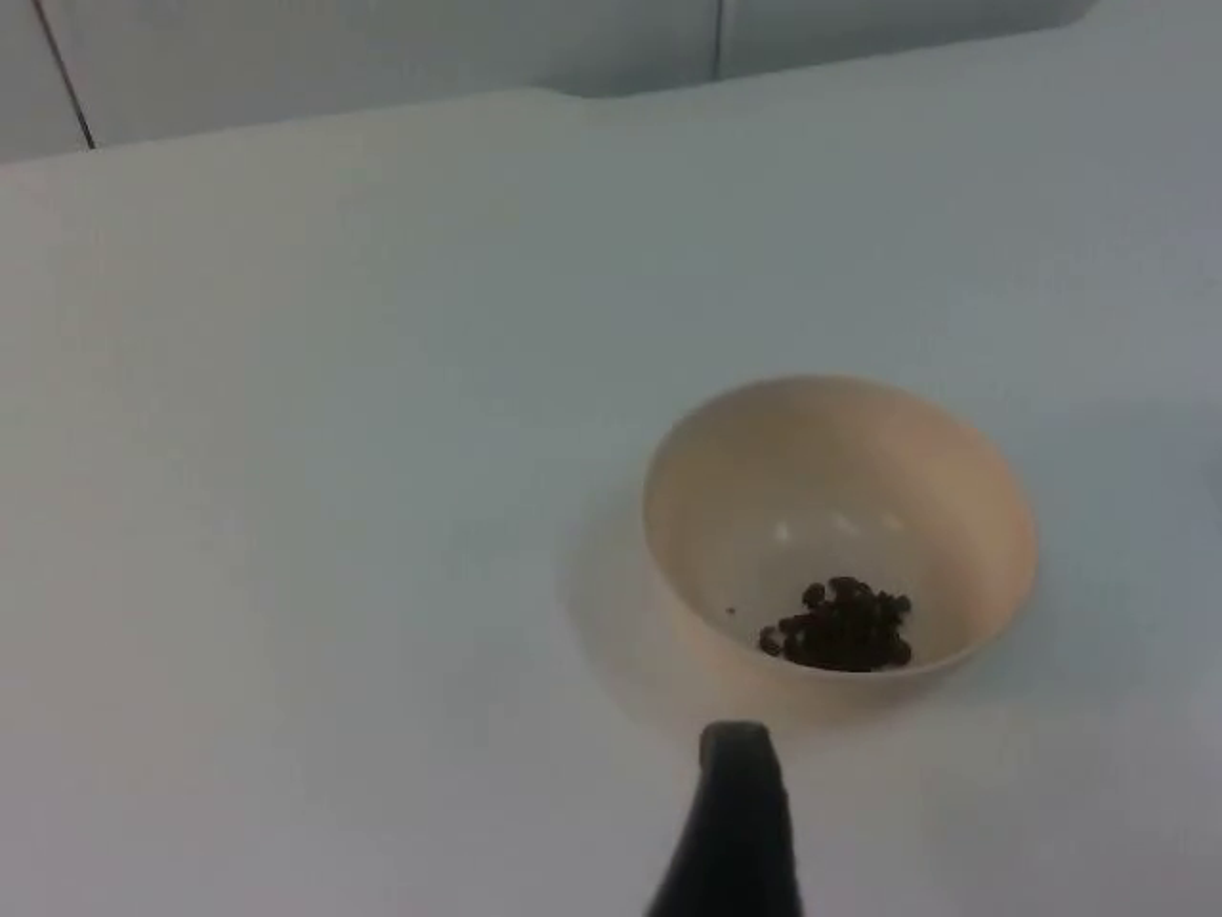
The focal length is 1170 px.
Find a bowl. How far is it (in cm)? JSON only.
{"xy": [841, 526], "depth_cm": 51.7}
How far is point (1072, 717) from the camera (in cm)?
45.7
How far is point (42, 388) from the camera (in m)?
0.568
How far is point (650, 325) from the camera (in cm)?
60.6
